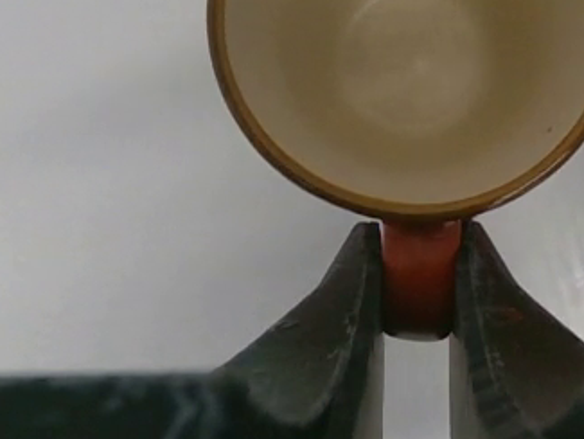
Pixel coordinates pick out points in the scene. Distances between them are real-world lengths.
Q1. Distance, the spot at pixel (338, 232) to the spot at pixel (265, 94)? Roughly is fine.
A1. around 139 mm

Q2. depth of the spot at pixel (338, 232)
Roughly is fine.
A2. around 252 mm

Q3. Is it the case that the spot at pixel (146, 65) is closer to the camera than the spot at pixel (265, 94)?
A3. nope

Q4. Which is further off, the spot at pixel (67, 69) or the spot at pixel (385, 130)?
A4. the spot at pixel (67, 69)

Q5. i need the depth for the spot at pixel (336, 164)
Roughly is fine.
A5. around 116 mm

